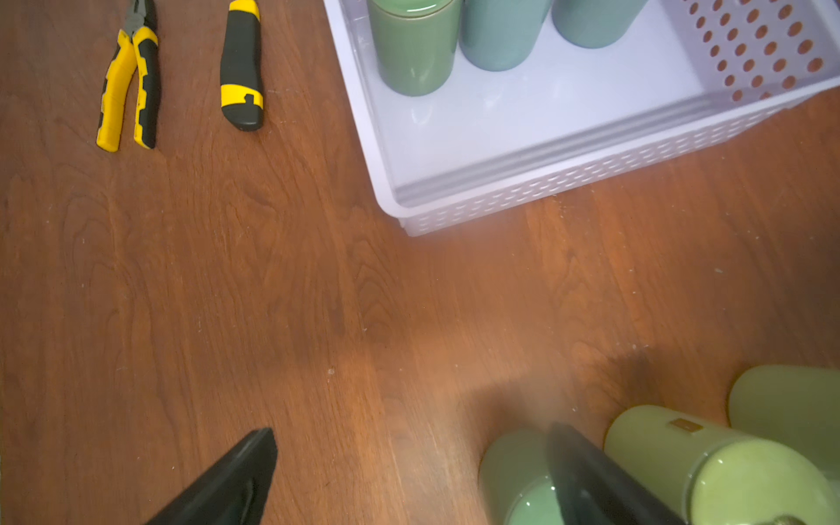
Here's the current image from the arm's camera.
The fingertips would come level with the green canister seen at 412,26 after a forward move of 218 mm.
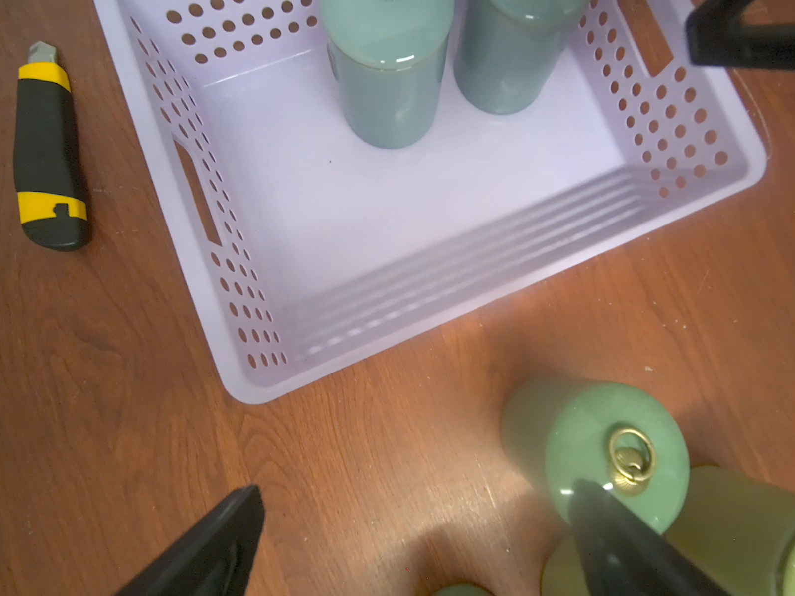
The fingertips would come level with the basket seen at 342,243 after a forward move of 194 mm.
